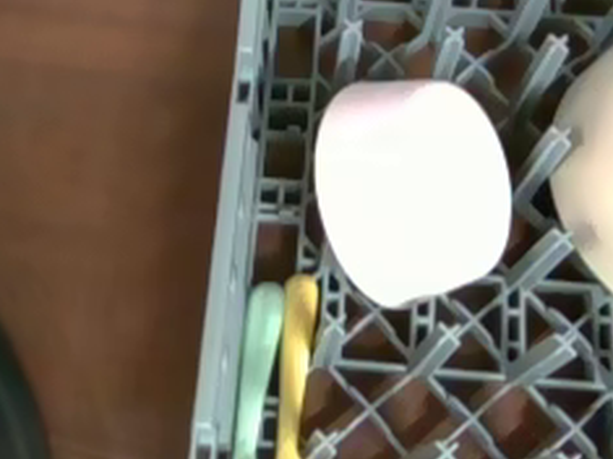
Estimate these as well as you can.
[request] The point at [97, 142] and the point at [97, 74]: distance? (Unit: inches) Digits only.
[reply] 1.9
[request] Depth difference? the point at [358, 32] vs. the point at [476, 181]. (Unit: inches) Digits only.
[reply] 3.8
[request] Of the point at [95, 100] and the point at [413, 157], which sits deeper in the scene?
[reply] point at [95, 100]
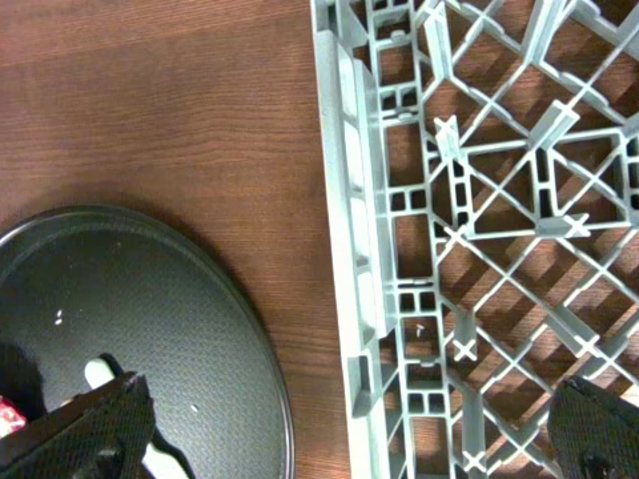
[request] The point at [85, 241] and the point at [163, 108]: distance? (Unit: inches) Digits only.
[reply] 5.3
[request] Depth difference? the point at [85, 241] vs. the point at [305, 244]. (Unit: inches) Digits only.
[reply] 2.5
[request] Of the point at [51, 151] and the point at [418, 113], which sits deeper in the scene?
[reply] point at [51, 151]
